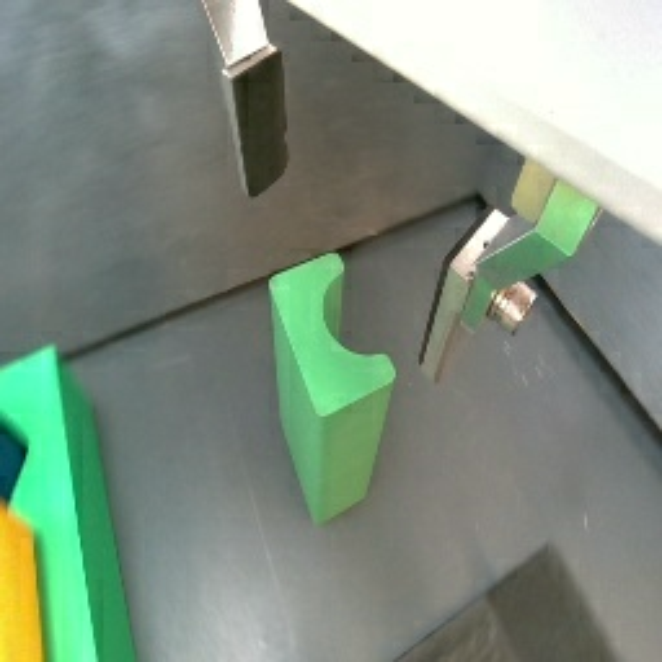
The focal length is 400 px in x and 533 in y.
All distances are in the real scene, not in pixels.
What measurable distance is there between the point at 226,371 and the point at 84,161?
0.139 m

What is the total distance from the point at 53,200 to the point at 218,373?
0.136 metres

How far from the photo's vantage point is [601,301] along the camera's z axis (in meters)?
0.287

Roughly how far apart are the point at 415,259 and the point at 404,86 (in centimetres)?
10.4

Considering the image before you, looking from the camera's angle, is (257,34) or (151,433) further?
(151,433)

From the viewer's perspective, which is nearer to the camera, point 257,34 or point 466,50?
point 466,50

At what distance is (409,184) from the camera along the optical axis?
1.105 feet

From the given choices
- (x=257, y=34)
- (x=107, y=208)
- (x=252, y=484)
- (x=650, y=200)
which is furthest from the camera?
(x=107, y=208)

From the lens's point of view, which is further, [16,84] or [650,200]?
[16,84]

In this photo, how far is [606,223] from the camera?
291mm

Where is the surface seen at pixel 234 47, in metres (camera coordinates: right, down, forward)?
(-0.030, -0.071, 0.133)

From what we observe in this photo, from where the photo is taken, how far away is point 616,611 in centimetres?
21.9

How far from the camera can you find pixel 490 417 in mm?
270

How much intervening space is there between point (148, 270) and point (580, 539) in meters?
0.305

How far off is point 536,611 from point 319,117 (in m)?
0.272

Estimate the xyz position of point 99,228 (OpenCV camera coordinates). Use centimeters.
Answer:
(-15.1, -5.2, 27.1)

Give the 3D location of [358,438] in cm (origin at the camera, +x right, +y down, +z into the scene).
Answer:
(1.6, 3.6, 18.3)

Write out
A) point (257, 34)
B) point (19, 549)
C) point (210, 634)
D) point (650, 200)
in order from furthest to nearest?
point (210, 634)
point (19, 549)
point (257, 34)
point (650, 200)

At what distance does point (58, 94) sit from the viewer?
0.253 meters

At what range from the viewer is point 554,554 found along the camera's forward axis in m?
0.197

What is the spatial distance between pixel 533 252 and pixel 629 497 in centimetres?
22.8

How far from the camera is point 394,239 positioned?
1.123 ft

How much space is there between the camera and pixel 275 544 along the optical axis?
0.754 ft
